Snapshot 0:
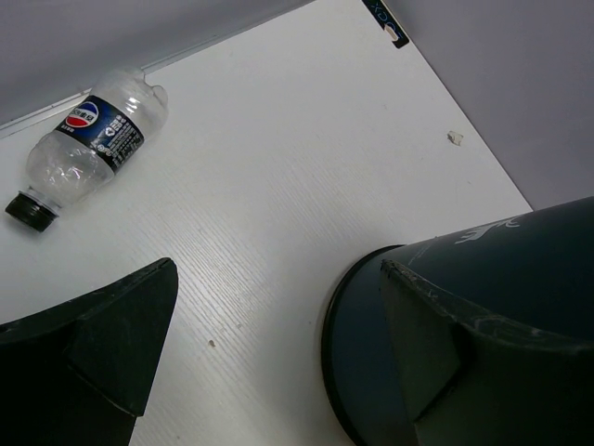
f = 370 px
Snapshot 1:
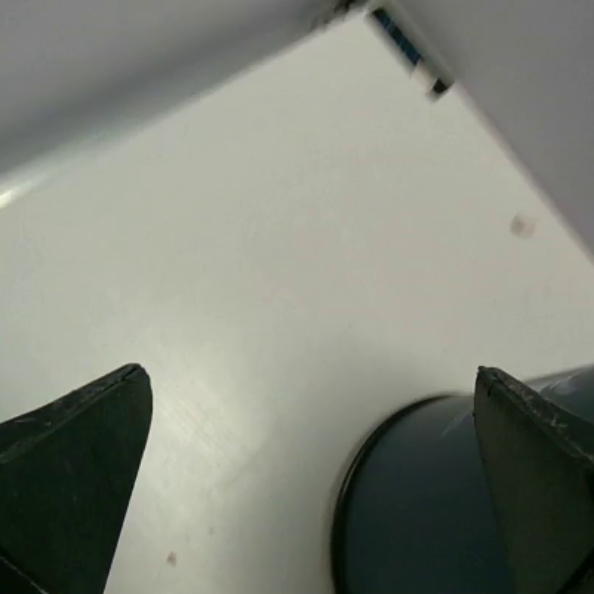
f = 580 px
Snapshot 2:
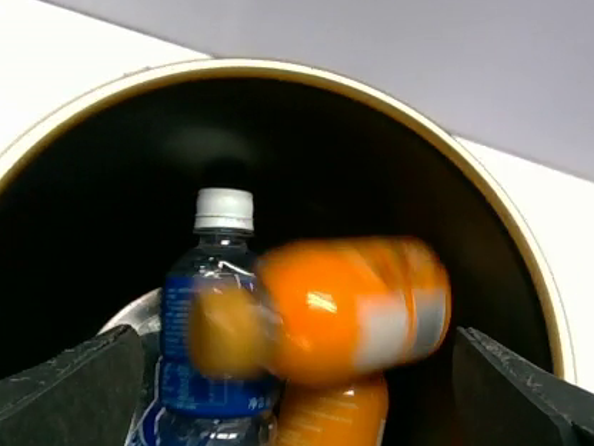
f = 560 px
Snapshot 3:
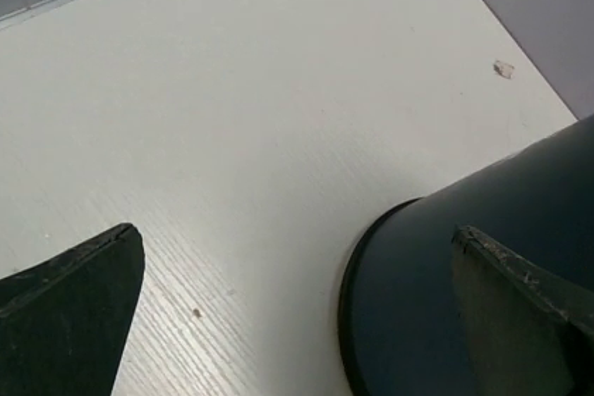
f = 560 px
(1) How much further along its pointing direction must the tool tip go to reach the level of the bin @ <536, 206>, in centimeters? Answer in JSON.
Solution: {"value_cm": 8.1}
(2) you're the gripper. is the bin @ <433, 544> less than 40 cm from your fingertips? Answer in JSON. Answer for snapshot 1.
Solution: {"value": true}
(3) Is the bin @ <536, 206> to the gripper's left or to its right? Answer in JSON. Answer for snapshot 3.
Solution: {"value": "right"}
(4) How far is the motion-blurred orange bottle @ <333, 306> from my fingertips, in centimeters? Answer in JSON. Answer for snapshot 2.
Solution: {"value_cm": 9.9}
